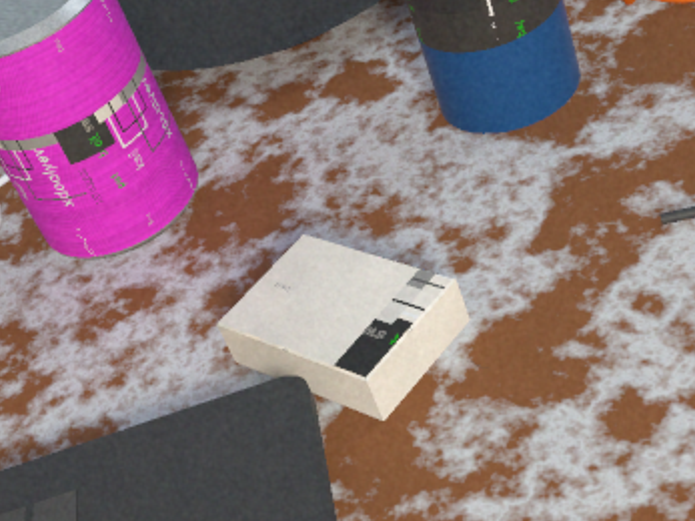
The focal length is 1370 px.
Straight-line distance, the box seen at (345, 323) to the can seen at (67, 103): 149 mm.
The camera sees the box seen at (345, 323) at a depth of 472 mm.
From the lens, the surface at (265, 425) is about 460 mm away.
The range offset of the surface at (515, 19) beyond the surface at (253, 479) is 89 mm.
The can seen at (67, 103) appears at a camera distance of 532 mm.
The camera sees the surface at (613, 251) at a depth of 490 mm.
